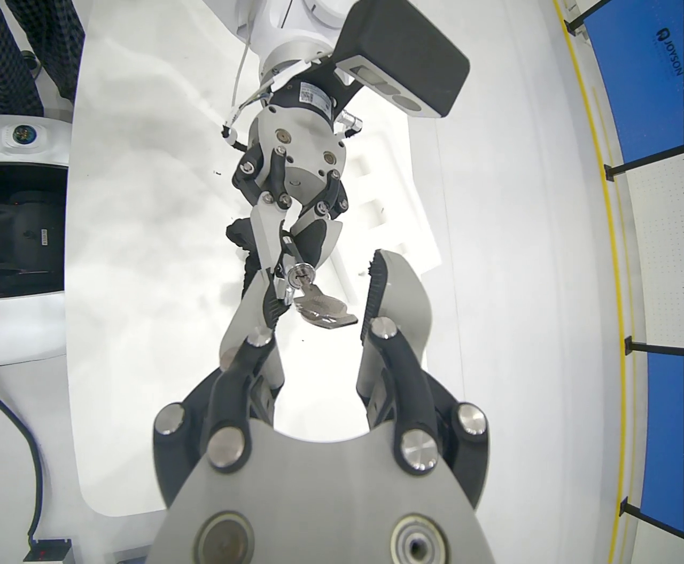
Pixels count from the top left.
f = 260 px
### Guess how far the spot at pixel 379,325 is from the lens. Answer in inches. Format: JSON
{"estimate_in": 3.3}

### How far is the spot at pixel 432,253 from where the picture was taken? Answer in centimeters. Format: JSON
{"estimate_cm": 51.3}

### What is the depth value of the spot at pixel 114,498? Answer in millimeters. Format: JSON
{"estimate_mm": 336}

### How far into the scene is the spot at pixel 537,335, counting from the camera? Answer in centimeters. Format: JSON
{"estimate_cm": 152.7}

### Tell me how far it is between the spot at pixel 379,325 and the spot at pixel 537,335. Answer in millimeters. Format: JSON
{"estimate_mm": 1975}

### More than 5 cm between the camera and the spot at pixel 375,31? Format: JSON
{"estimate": true}

